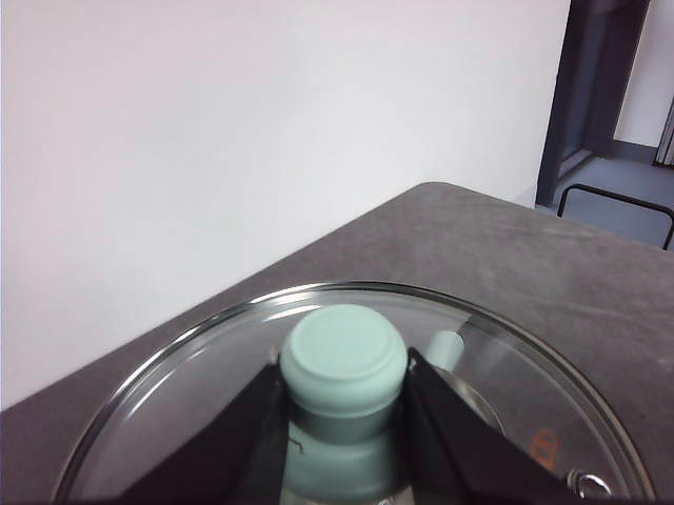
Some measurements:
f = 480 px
Query: How far would I have to move to get from the lid at (x=504, y=364) to pixel (x=221, y=66) in a straight line (cm)?
Result: Close to 54.1 cm.
Query: Please tell me whether pixel (x=508, y=52) or pixel (x=510, y=468) is farther from the camera.
Result: Looks like pixel (x=508, y=52).
Query: Give me the range from the camera to the lid at (x=504, y=364). Use cm.
Result: Roughly 15.6 cm.
Query: Work out which of pixel (x=7, y=279) and pixel (x=330, y=350) is closer to the camera.
Result: Pixel (x=330, y=350) is in front.
Query: I'd like the distance from the camera to pixel (x=642, y=119). Use cm.
Result: The depth is 303.4 cm.
Query: How much distance separates the camera from pixel (x=105, y=101) (cm)?
Result: Maybe 50.2 cm.
